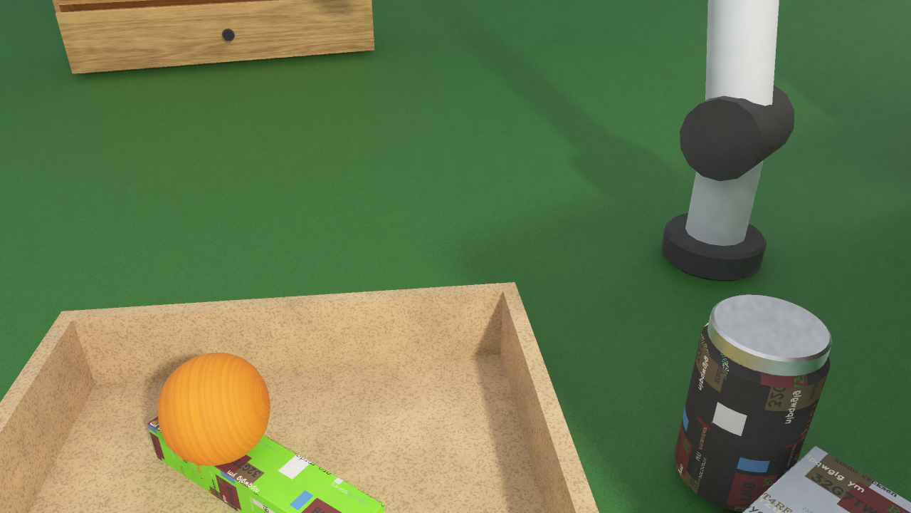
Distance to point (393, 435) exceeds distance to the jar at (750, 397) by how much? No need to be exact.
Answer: 12 centimeters, approximately.
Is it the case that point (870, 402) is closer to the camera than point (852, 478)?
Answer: No
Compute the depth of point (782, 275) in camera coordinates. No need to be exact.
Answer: Its depth is about 78 centimeters.
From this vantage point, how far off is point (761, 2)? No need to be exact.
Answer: Estimated at 66 centimeters.
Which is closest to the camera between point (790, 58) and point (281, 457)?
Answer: The nearer one is point (281, 457).
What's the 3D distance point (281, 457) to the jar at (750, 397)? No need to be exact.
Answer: Best guess: 33 centimeters.
